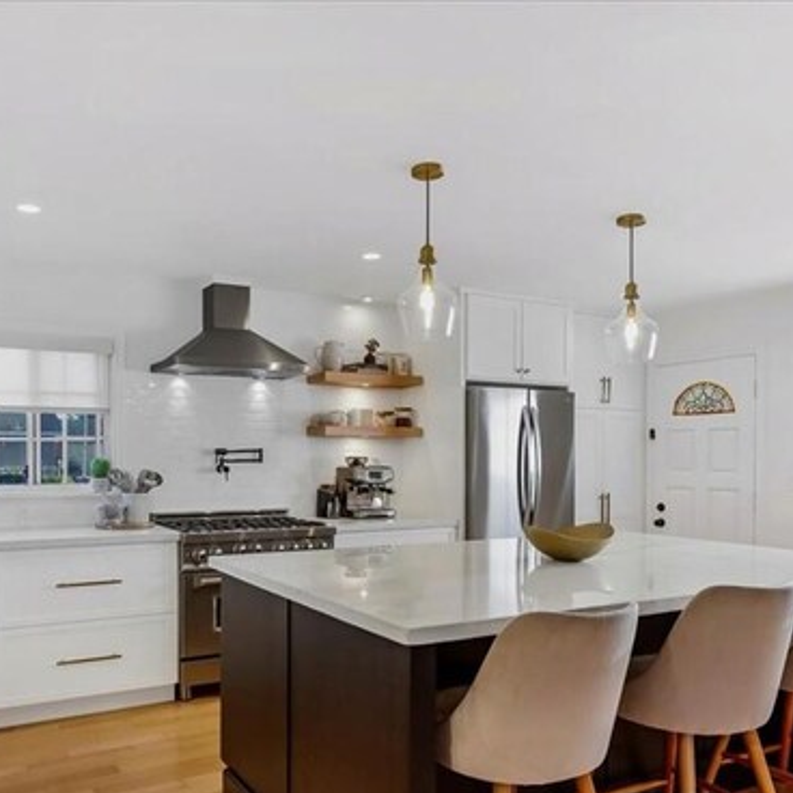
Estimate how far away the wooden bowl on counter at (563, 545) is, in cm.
271.3
